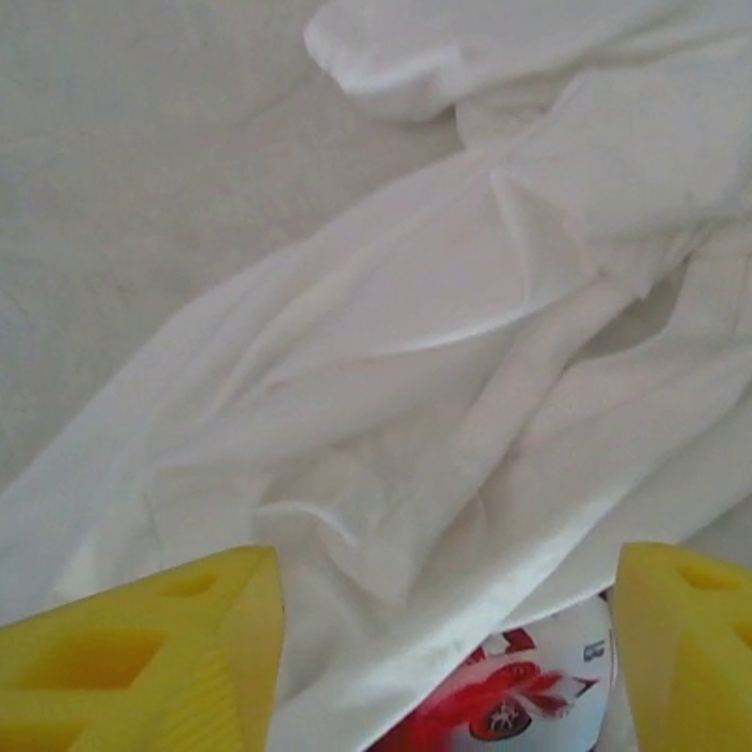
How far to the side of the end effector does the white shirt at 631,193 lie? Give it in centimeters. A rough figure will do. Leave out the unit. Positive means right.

+6

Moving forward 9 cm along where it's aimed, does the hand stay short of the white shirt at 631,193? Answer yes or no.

Yes

